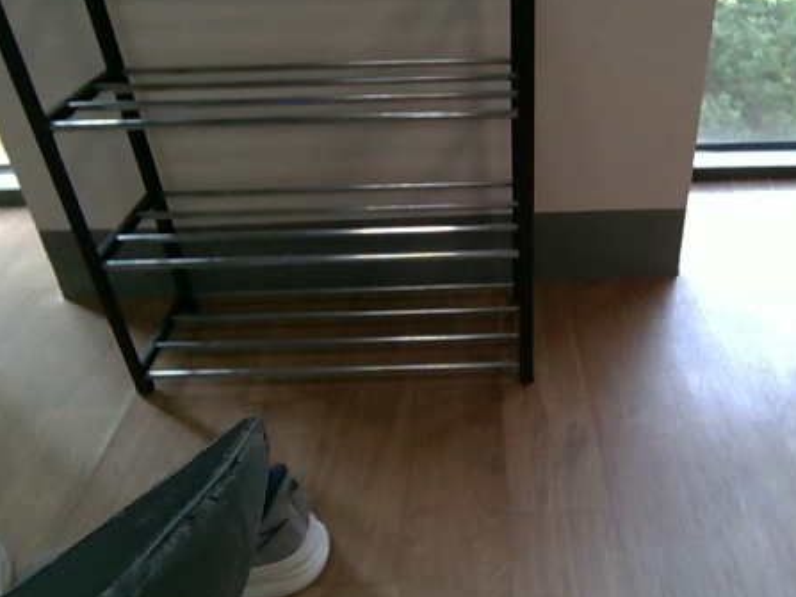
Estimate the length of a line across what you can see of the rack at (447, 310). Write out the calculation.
Physical size ≈ 46.4 cm
Opposite edges: (29, 121), (533, 121)
Size in the image = 533 - 29 = 504 px
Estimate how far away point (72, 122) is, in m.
0.678
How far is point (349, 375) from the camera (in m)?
0.855
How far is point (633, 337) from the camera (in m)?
0.946
